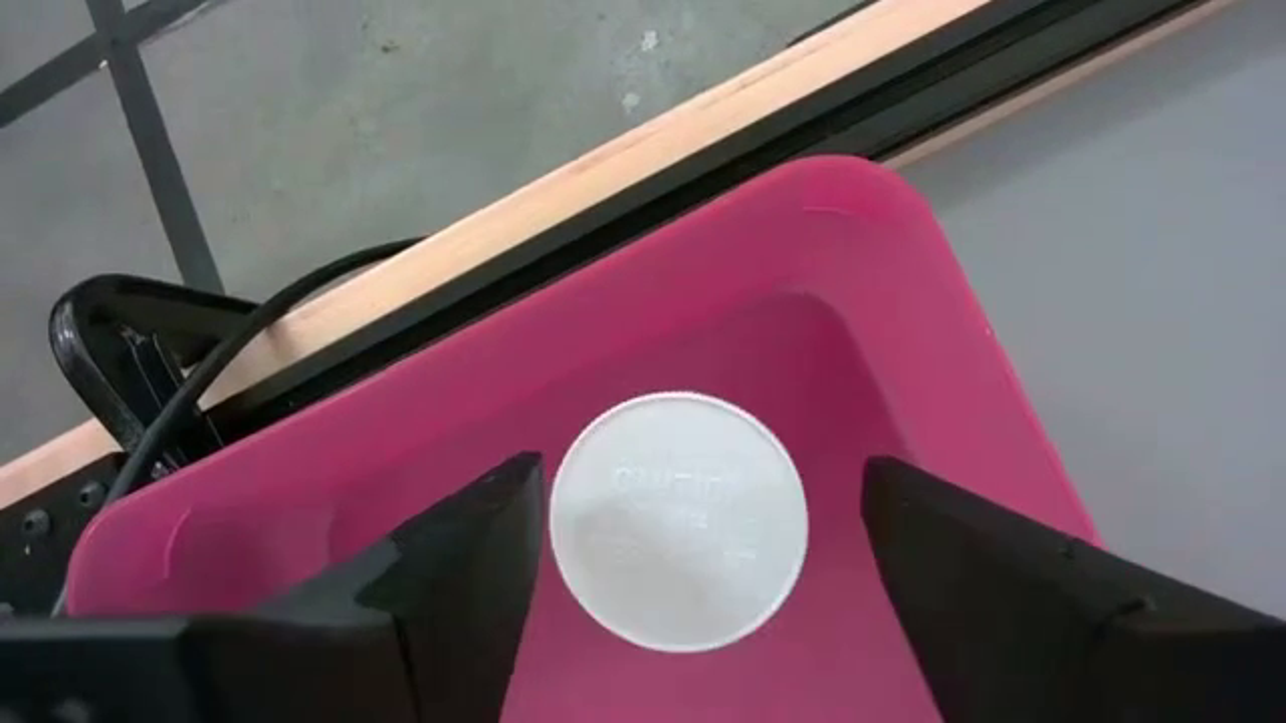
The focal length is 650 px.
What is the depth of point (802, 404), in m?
0.175
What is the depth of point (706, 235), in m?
0.126
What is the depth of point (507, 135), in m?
0.885
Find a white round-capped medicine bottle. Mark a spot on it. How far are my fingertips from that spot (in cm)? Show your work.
Where the fingertips would meet: at (708, 481), depth ≈ 11.0 cm
White round-capped medicine bottle: at (682, 525), depth ≈ 11.2 cm
Forward = object depth - fingertip depth = 11.2 - 11.0 = 0.2 cm
Right of the fingertips ≈ -0.4 cm
Down from the fingertips ≈ 0.8 cm
Distance = √(forward² + right² + down²) = √(0.2² + (-0.4)² + 0.8²) = 0.9 cm
